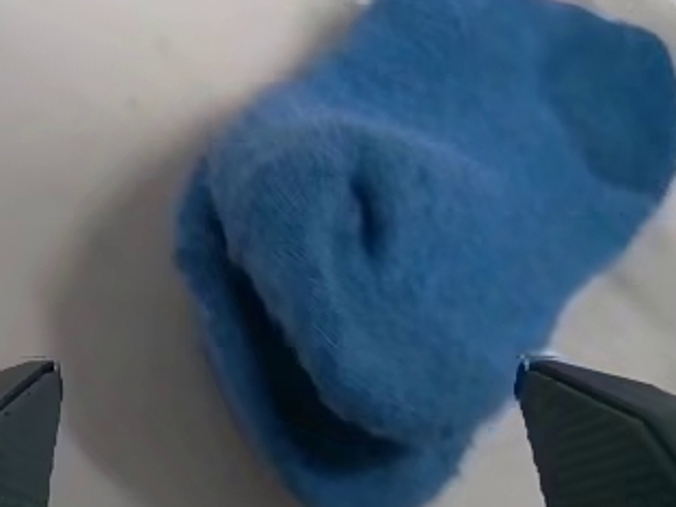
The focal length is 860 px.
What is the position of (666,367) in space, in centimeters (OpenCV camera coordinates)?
(7.4, 2.7, 20.6)

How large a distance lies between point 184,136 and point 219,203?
0.033 m

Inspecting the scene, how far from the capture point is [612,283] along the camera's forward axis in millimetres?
213

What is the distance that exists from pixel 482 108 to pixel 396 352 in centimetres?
9.9

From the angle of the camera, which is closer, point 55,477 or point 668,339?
point 55,477

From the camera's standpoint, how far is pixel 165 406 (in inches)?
4.80

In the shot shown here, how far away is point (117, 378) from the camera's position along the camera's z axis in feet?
0.396

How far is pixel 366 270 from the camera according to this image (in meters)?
0.127

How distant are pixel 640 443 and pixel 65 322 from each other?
8.0 centimetres

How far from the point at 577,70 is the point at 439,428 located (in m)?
0.132

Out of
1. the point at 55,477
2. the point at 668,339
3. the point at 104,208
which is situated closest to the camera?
the point at 55,477

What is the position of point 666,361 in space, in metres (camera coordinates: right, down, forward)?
(0.075, 0.025, 0.207)

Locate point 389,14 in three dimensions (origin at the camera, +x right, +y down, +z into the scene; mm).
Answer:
(11, -55, 205)

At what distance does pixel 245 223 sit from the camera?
0.127 meters

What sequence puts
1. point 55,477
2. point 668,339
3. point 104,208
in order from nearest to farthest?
point 55,477 < point 104,208 < point 668,339

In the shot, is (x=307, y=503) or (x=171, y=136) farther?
(x=171, y=136)

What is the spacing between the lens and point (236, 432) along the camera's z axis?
0.126m

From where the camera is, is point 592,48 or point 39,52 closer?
point 39,52

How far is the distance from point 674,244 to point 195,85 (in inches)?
5.45

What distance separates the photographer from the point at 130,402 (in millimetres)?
120

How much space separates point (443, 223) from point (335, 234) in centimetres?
2.8

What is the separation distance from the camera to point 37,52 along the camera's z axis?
152 millimetres

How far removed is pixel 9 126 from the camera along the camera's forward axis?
0.139m
